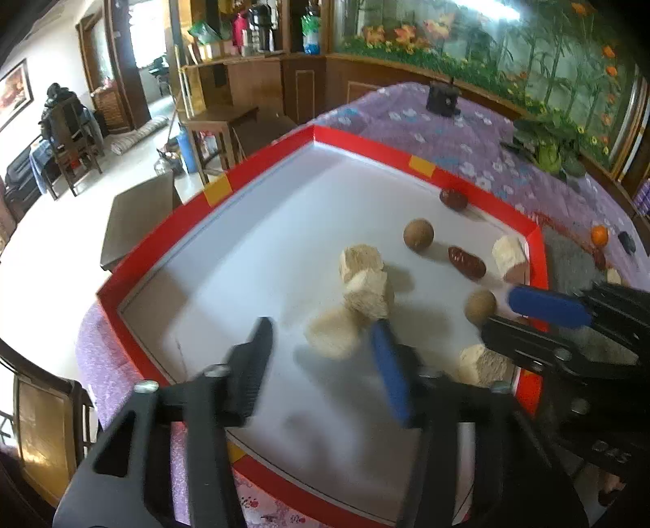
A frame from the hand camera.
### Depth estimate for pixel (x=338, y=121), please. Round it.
0.30 m

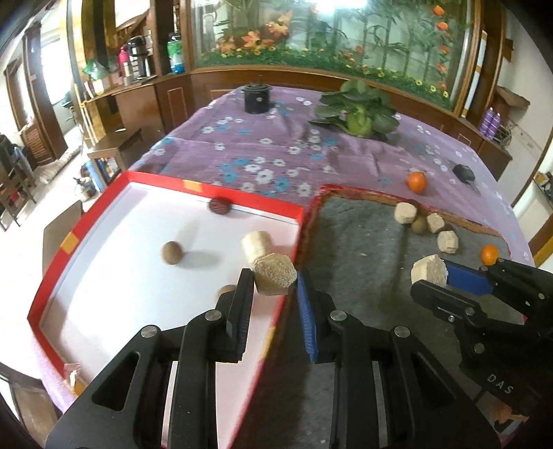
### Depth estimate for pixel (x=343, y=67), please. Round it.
0.95 m

